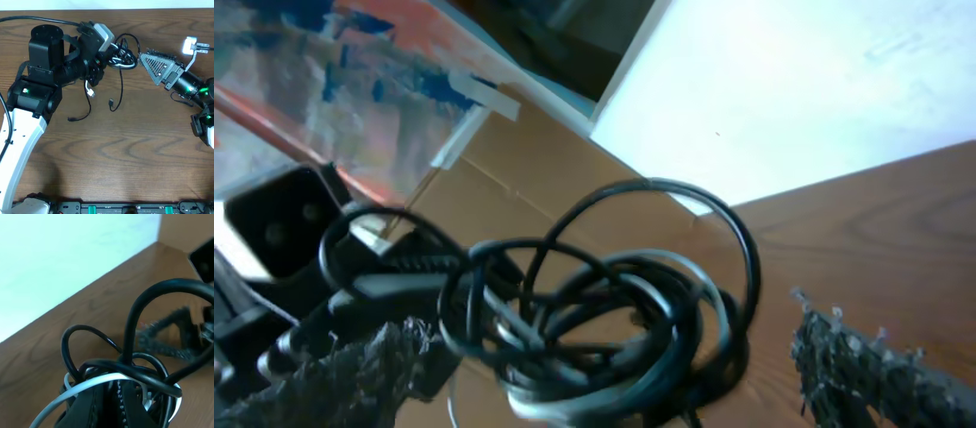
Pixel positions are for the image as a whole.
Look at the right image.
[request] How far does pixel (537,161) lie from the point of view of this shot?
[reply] Roughly 95.8 centimetres from the viewpoint.
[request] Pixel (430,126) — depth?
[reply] Depth: 91.8 centimetres.
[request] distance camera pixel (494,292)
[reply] 15.3 centimetres or so.
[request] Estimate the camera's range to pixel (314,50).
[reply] Maybe 88.8 centimetres.
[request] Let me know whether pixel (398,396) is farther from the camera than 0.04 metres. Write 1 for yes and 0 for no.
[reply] 1
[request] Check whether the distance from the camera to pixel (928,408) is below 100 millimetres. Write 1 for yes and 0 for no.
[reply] 1
